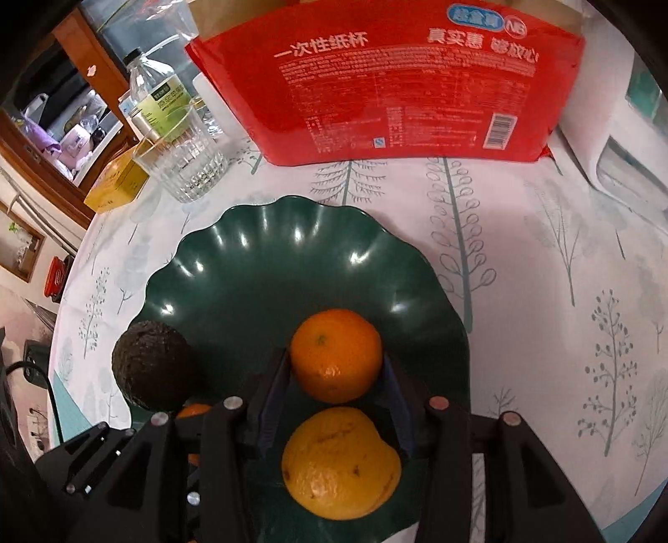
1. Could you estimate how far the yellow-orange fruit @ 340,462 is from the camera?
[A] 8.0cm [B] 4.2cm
A
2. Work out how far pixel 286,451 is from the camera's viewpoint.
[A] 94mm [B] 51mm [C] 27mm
A
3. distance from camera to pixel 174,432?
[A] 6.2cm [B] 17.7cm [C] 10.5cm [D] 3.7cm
A
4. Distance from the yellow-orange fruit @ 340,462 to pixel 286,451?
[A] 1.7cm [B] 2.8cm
B
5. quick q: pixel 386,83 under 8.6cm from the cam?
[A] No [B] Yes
A
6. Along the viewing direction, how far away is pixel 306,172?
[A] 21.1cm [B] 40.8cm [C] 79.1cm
A
